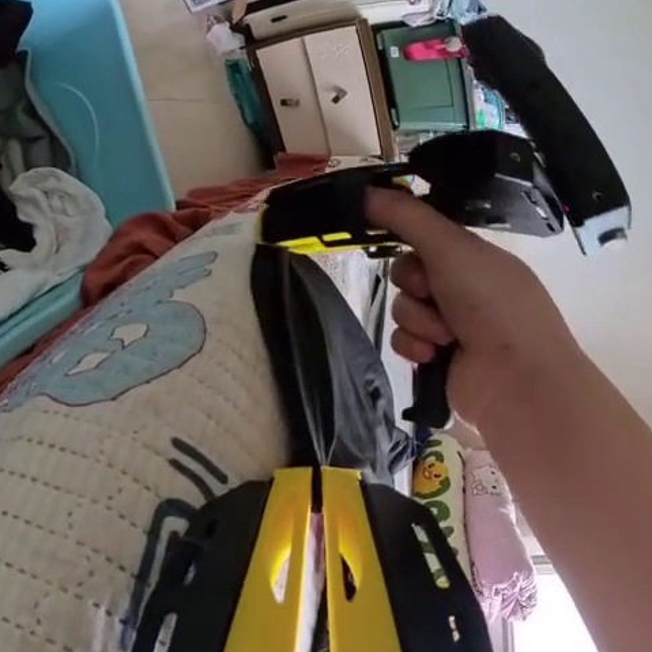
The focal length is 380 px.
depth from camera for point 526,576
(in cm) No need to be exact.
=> 112 cm.
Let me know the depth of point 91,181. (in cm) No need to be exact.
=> 39 cm.
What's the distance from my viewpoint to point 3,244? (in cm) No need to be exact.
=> 33 cm.
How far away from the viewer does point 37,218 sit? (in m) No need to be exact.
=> 0.36 m.
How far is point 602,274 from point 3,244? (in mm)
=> 2389 mm.
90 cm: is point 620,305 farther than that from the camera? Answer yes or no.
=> Yes.
